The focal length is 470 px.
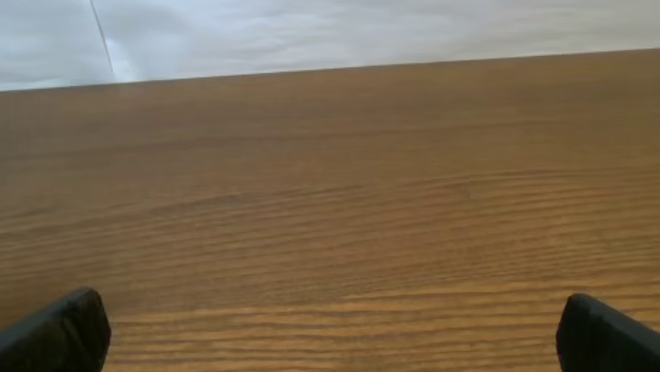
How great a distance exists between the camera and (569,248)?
33.7cm

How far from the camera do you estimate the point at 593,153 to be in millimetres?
435

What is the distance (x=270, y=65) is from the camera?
61.2cm

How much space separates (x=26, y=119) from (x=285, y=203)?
1.173ft

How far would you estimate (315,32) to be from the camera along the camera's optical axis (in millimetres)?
590

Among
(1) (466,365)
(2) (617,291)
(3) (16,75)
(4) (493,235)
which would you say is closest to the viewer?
(1) (466,365)

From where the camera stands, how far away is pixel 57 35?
569 mm

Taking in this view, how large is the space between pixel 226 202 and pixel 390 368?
0.656 feet

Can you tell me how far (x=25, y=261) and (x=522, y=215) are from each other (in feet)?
1.253

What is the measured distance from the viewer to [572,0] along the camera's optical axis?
590mm

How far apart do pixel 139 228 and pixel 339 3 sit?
0.364 m

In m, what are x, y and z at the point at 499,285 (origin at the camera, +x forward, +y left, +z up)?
(0.313, -0.113, -0.066)

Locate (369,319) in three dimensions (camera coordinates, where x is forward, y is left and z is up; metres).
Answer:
(0.295, -0.025, -0.084)

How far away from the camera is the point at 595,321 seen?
0.087 m

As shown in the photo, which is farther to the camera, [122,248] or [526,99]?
[526,99]

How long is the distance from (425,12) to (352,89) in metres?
0.139

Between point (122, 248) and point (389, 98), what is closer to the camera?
point (122, 248)

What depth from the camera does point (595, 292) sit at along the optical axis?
0.304 m

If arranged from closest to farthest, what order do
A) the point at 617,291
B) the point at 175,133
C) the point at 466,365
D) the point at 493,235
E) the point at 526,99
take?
the point at 466,365 < the point at 617,291 < the point at 493,235 < the point at 175,133 < the point at 526,99

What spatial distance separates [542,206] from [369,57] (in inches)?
12.87

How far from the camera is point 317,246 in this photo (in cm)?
35.0

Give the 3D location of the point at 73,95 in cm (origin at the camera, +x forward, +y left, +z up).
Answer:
(58.6, 32.4, 11.5)

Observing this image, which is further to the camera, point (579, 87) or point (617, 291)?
point (579, 87)
